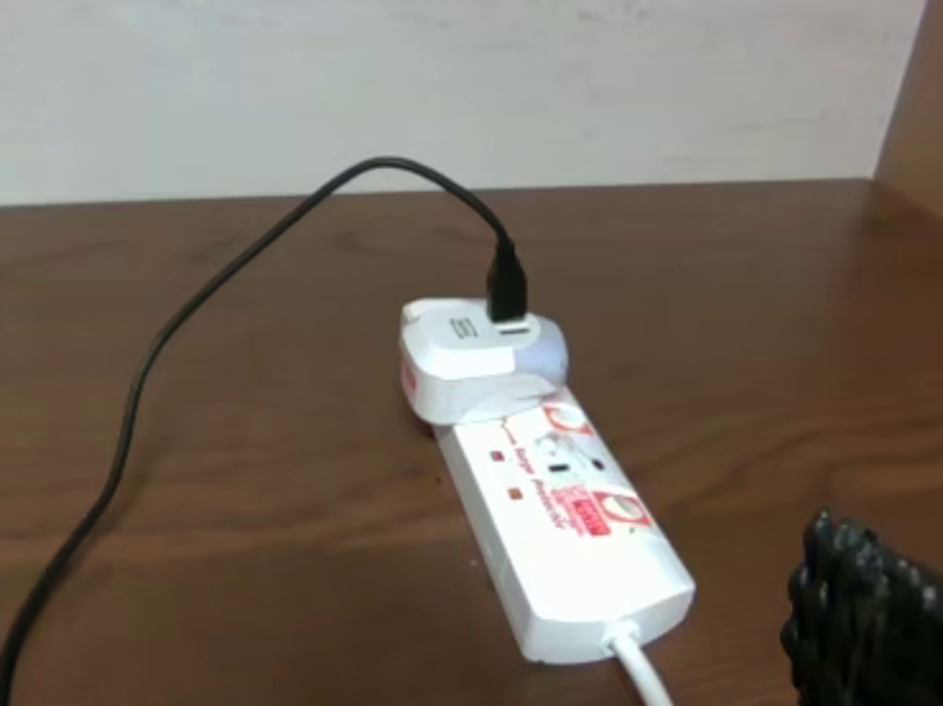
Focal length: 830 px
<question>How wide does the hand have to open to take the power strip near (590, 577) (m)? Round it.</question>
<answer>0.07m.</answer>
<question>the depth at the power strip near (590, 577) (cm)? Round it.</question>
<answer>29cm.</answer>
